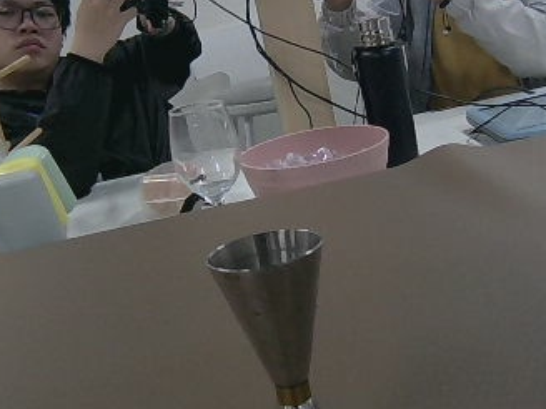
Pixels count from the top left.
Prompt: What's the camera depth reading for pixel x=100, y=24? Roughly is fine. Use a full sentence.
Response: The estimated depth of pixel x=100, y=24 from the camera is 54 inches.

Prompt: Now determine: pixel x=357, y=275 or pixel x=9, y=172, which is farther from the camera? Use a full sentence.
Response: Of pixel x=357, y=275 and pixel x=9, y=172, the more distant from the viewpoint is pixel x=9, y=172.

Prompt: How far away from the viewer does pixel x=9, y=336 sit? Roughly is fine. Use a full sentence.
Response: The distance from the camera to pixel x=9, y=336 is 23 inches.

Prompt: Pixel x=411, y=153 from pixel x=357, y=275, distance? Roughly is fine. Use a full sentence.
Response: As the crow flies, pixel x=411, y=153 to pixel x=357, y=275 is 25 inches.

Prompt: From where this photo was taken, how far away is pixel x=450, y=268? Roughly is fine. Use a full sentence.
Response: Along the camera's viewing axis, pixel x=450, y=268 is 21 inches out.

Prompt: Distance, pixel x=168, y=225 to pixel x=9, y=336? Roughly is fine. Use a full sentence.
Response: The vector from pixel x=168, y=225 to pixel x=9, y=336 has a length of 9 inches.

